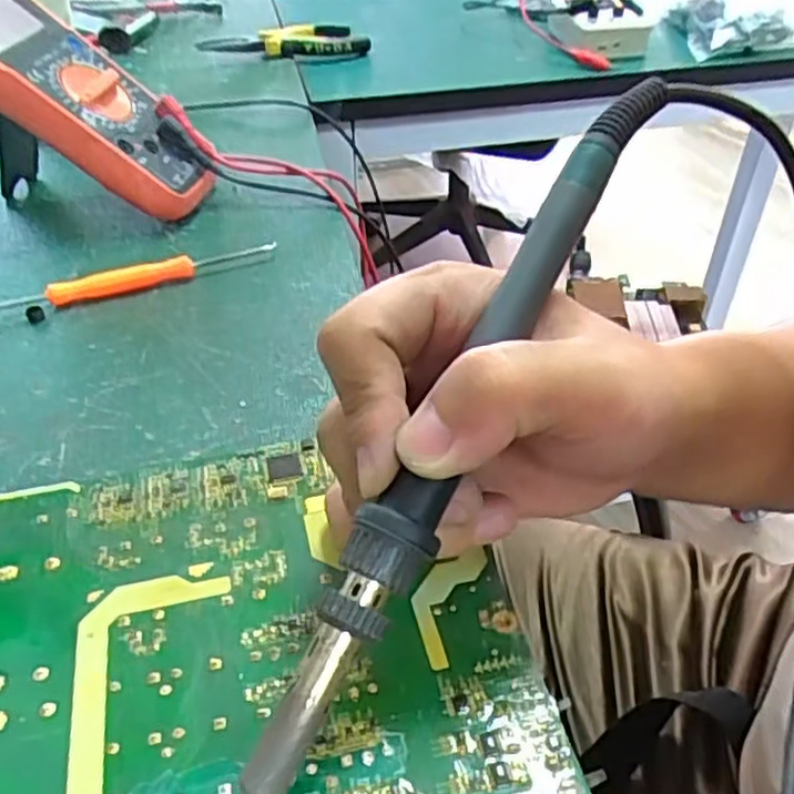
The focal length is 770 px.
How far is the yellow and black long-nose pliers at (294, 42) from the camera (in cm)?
71.3
